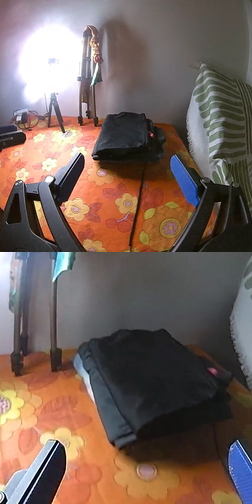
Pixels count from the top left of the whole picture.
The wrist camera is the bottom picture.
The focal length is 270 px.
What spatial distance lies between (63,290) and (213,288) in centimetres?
42.1

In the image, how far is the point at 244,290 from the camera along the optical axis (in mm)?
661

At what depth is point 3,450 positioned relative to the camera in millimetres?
373

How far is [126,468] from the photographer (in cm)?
38.8

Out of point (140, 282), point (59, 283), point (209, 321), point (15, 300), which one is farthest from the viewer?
point (209, 321)

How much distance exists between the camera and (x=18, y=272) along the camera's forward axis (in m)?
0.43

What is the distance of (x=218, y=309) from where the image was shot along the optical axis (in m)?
0.76

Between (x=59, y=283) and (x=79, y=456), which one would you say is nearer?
(x=79, y=456)

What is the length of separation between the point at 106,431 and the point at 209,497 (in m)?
0.18

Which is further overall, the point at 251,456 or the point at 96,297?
the point at 96,297

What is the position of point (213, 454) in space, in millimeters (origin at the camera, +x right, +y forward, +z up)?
(151, 437, -134)

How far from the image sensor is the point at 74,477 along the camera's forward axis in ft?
1.18

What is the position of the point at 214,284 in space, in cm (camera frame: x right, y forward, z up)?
(24.7, 69.9, 26.4)

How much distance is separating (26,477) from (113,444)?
1.034 feet

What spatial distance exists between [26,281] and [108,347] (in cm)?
20.4

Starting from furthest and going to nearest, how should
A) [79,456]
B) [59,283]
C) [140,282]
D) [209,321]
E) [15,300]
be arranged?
[209,321], [140,282], [59,283], [15,300], [79,456]

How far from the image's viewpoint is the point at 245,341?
0.67 m

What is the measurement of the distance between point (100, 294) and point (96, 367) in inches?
7.79

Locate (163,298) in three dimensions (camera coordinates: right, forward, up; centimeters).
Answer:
(9.4, 66.6, 20.6)

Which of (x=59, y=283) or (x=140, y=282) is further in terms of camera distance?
(x=140, y=282)

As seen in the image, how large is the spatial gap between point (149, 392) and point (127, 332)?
0.19 meters

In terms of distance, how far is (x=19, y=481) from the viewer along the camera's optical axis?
0.09m

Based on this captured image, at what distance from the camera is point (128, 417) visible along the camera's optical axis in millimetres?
384
